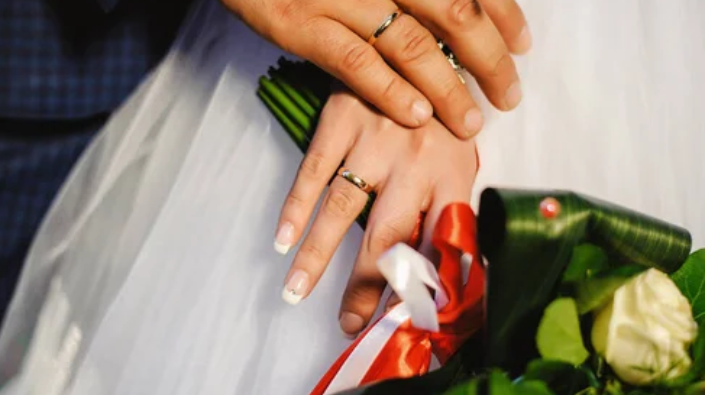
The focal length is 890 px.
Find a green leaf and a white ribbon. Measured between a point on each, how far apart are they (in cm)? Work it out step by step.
Green leaf: pixel (549, 256), depth ≈ 46.6 cm
White ribbon: pixel (414, 284), depth ≈ 49.2 cm
Difference in the image plane ≈ 7.1 cm
Depth difference = 49.2 − 46.6 = 2.6 cm
Straight-line distance = √(difference in the image plane² + depth difference²) = √(7.1² + 2.6²) = 7.6 cm
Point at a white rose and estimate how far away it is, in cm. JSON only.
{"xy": [646, 329], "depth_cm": 44.2}
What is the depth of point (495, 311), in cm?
47.6
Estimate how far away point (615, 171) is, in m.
0.66
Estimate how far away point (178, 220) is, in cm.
70.0
